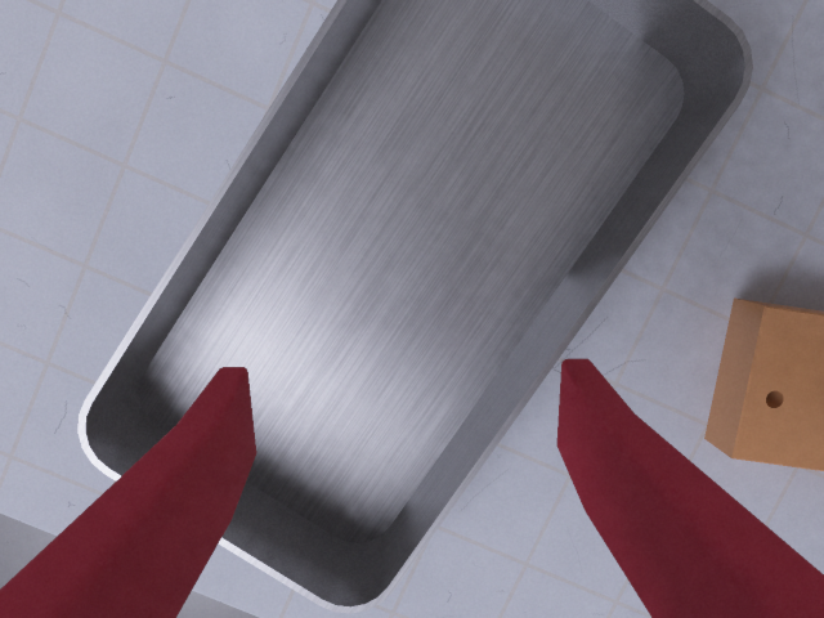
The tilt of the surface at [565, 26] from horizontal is 0 deg.
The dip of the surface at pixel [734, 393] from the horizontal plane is 90 deg.
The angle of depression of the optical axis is 82 deg.
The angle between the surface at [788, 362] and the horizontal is 0 deg.
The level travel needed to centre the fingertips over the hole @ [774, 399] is 111 mm.
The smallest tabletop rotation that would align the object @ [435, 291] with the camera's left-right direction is 56 deg.
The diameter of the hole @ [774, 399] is 5 mm.
